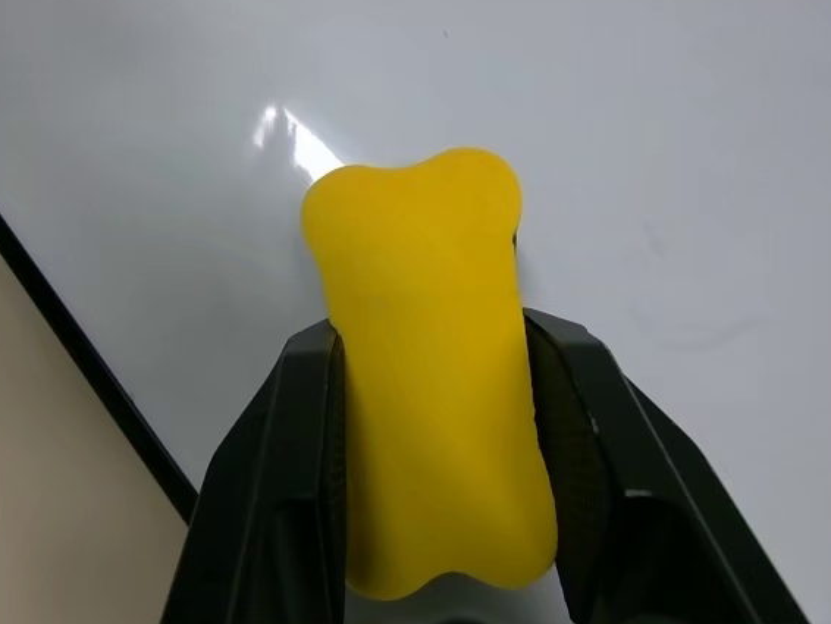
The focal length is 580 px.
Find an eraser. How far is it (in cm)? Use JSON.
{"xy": [430, 369], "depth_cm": 8.3}
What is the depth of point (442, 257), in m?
0.09
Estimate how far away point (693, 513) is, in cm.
6.0
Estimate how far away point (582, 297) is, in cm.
11.1
